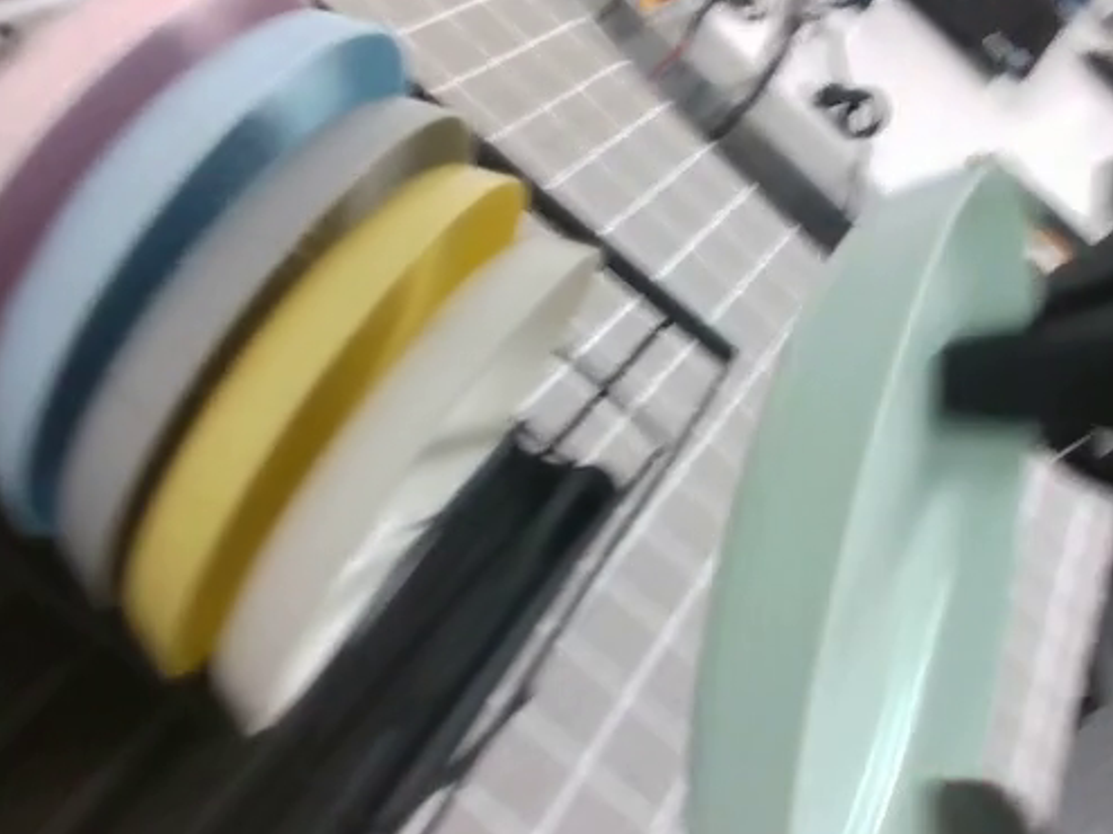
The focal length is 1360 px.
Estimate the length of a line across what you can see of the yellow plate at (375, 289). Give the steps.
Real span: about 16.5 cm
Opposite edges: (134, 628), (470, 167)
Span in the image = sqrt((470 - 134)^2 + (628 - 167)^2) = 570 px
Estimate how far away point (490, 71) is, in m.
0.81
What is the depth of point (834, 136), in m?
1.03
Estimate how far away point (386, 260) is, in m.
0.36
